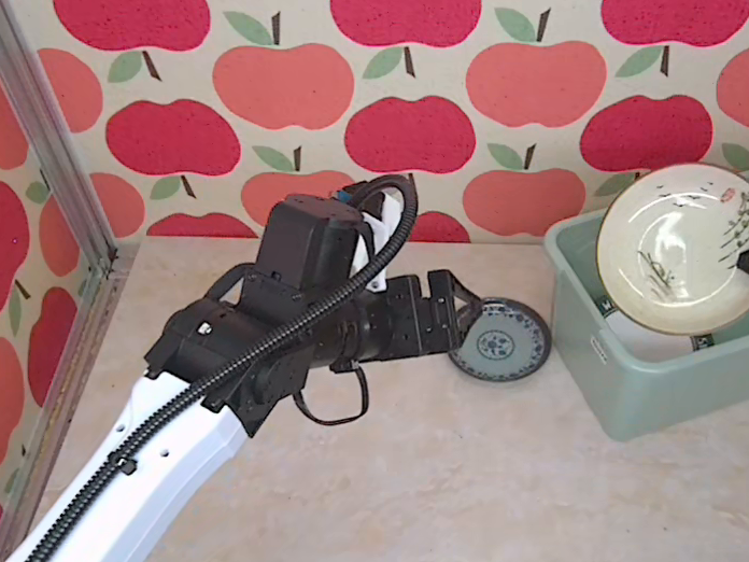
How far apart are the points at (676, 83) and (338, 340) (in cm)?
71.4
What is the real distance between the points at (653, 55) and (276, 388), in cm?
76.8
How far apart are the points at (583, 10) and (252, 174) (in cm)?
52.6
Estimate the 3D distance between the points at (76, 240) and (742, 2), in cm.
100.7
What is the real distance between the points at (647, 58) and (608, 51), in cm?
5.1
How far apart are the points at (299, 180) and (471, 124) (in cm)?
26.9
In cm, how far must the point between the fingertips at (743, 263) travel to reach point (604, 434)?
32.3
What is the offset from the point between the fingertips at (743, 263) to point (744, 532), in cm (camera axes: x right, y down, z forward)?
6.1, 31.1, 15.4
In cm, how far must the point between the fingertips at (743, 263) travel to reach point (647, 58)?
37.7
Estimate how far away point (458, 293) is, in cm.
65.7
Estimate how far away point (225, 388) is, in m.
0.473
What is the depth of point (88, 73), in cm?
103.6
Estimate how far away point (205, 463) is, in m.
0.477
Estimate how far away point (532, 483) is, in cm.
98.4
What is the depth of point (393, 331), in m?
0.630
